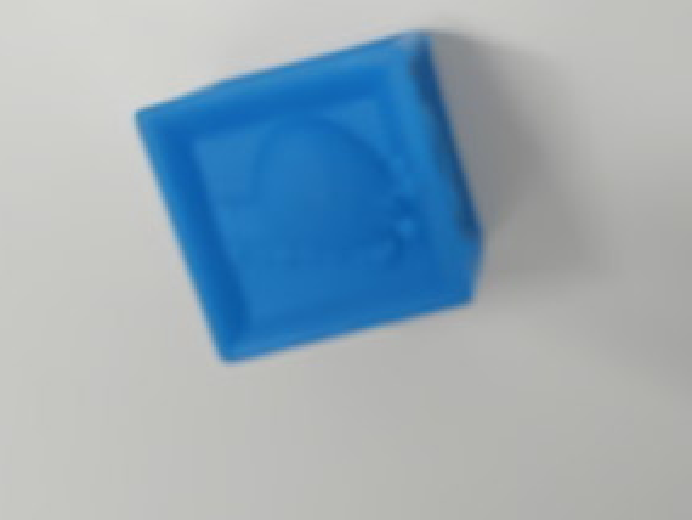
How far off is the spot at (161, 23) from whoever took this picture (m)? Approx. 0.301 m
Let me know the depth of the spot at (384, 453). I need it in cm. Approx. 31.5 cm
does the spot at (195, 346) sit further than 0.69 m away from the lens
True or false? False
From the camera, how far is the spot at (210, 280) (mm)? Approx. 259 mm
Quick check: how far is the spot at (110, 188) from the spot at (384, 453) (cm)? Approx. 9.4 cm
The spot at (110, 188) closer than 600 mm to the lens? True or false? True
